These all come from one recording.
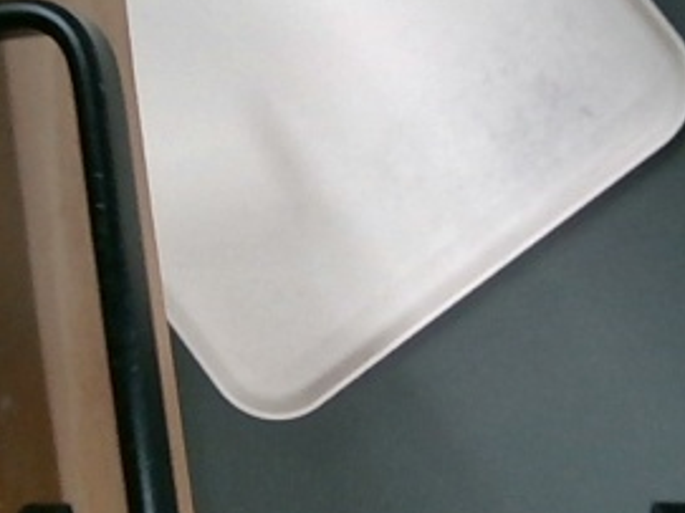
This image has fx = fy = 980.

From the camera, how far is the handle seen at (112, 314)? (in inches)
Its depth is about 7.2 in.
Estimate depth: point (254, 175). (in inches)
I'd estimate 18.7 in.
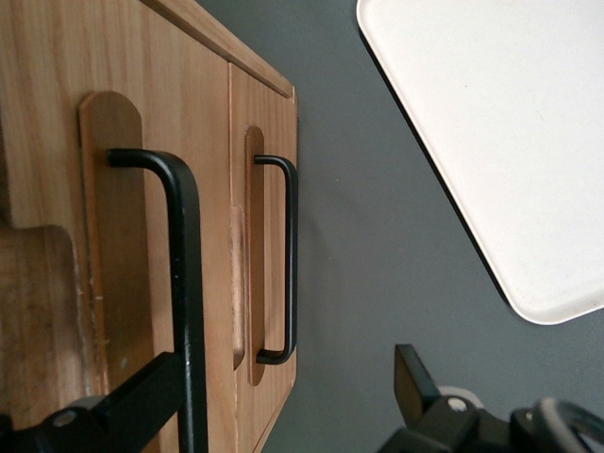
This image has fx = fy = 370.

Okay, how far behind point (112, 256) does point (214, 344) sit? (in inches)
The gap is 3.8 in.
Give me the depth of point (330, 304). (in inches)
Roughly 16.6 in from the viewpoint.
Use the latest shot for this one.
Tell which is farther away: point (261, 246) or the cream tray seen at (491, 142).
The cream tray seen at (491, 142), it's more distant.
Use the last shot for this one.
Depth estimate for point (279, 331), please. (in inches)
It's 13.8 in away.
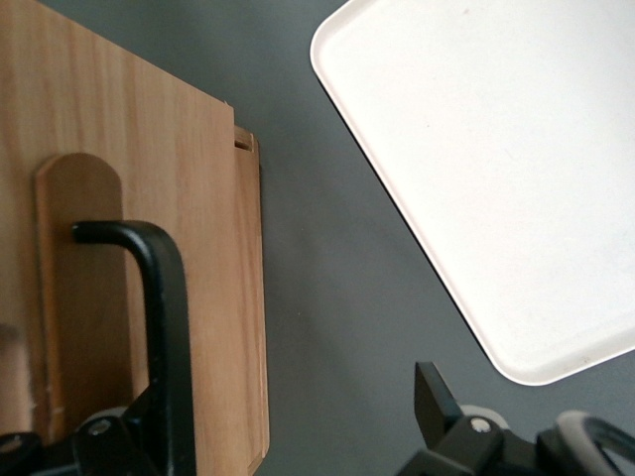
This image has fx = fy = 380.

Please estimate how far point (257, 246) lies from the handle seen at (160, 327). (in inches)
My estimate is 10.6 in.
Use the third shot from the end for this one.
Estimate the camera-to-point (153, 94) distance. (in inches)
It's roughly 18.9 in from the lens.
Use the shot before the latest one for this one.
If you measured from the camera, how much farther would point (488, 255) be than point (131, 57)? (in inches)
About 8.6 in.
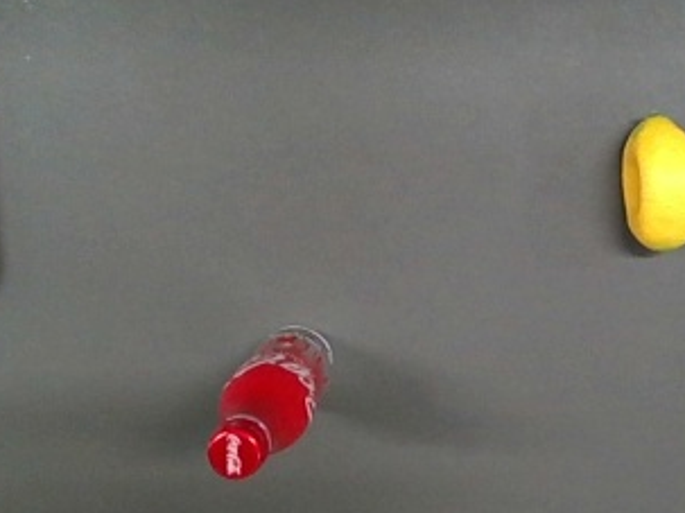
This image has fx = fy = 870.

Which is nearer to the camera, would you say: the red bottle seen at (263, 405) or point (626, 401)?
Pretty sure it's the red bottle seen at (263, 405).
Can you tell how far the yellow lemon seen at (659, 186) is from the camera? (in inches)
It's roughly 20.7 in from the lens.
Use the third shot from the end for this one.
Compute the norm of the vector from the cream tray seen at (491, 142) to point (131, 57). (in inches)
I'd say 12.8 in.
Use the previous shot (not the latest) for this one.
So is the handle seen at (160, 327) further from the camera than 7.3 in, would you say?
Nope.
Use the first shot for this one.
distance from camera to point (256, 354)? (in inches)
19.0 in.
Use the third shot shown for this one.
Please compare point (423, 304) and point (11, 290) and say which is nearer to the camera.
Point (11, 290) is the nearer one.
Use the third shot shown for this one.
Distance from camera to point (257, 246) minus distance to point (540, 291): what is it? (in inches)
By about 2.0 in.
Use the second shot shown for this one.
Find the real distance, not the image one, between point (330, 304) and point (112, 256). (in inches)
Approximately 12.2 in.
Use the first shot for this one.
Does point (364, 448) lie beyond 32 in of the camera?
Nope.
